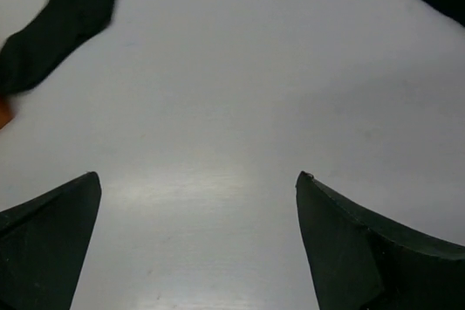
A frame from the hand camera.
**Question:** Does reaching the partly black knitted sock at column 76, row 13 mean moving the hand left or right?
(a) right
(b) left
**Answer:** b

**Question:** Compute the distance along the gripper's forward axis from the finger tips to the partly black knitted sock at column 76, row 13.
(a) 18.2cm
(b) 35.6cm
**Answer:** b

